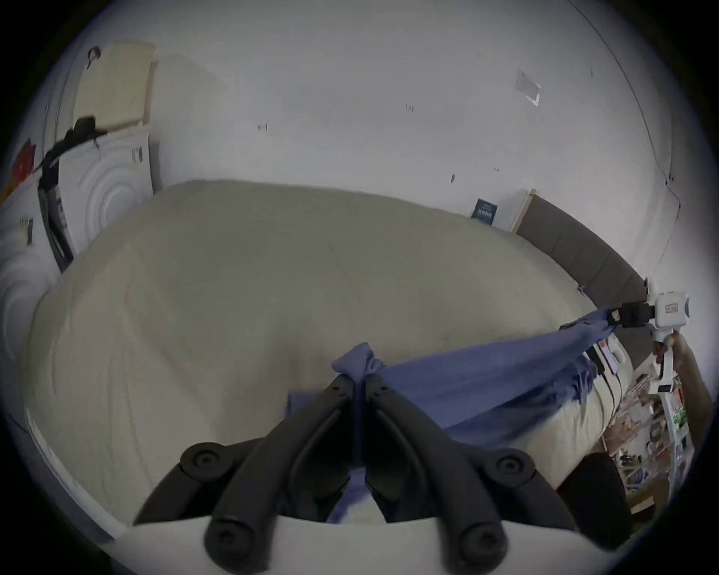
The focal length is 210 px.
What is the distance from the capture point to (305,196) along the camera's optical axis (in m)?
0.73

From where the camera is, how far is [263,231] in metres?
0.47

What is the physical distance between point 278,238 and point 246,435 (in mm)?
402

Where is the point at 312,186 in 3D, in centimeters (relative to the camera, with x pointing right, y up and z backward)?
(-21.6, 46.2, -87.8)

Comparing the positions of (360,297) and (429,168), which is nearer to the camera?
(360,297)

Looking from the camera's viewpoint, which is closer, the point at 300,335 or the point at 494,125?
the point at 300,335

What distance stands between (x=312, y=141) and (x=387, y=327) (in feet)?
2.95

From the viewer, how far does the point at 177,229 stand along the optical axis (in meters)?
0.41

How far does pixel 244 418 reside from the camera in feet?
0.58

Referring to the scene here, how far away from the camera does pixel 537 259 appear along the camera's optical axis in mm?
790

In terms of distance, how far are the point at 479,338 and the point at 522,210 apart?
125.9 centimetres

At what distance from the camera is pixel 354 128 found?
2.547 feet

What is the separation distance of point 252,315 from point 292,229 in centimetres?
28.9

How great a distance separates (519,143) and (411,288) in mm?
1263

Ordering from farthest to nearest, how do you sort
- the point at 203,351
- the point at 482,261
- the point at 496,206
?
the point at 496,206
the point at 482,261
the point at 203,351

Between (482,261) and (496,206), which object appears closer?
(482,261)

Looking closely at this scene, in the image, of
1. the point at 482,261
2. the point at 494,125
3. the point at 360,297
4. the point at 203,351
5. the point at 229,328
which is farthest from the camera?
the point at 494,125

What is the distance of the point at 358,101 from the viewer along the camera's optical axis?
0.69 metres

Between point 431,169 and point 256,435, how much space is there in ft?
3.85

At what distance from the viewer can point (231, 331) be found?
25.3 centimetres

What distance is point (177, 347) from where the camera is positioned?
20.7cm

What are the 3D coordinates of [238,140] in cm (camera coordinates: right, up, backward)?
(-56.2, 68.9, -72.0)

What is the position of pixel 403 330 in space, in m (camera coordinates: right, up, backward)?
(0.068, -0.066, -0.325)
